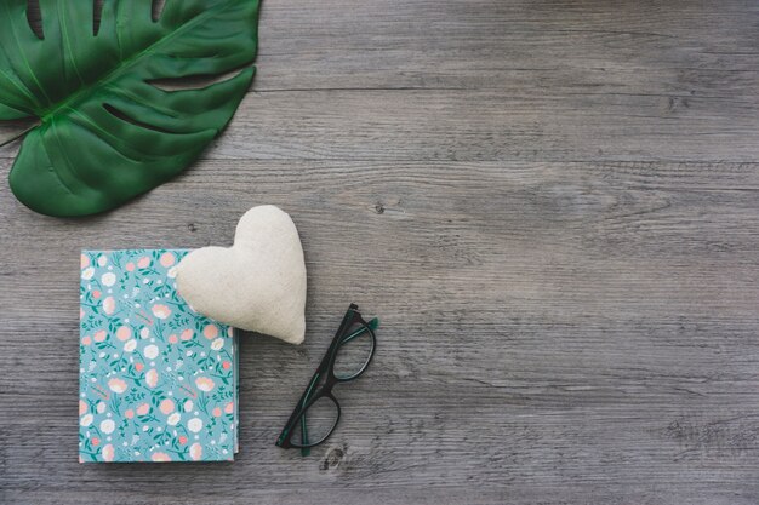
Operator: How far back from the lens is the black eyeglass frame? Report lengths in cm. Roughly is fine. Leave out the unit.
Robot: 86
Operator: Give me the depth of the eyeglasses. Report lengths in cm. Roughly is fine. Leave out the unit.
Robot: 86
Operator: Where along the depth axis is the white stuffed heart, counting from the camera? Report lengths in cm. Roughly is fine. Leave out the unit.
Robot: 82
Operator: the depth at the floral notebook? Report lengths in cm. Roughly is fine. Leave out the unit.
Robot: 85
Operator: Looking at this photo, what's the depth of the point at 498,103? Report lengths in cm. Roughly is fine. Leave out the unit.
Robot: 88
Operator: From where this photo was taken, how far away is the point at 731,98? Report lengths in cm. Roughly is fine. Leave out the unit.
Robot: 88
Operator: distance camera the point at 665,273
Report lengths in cm. Roughly is fine. Leave out the unit.
Robot: 88
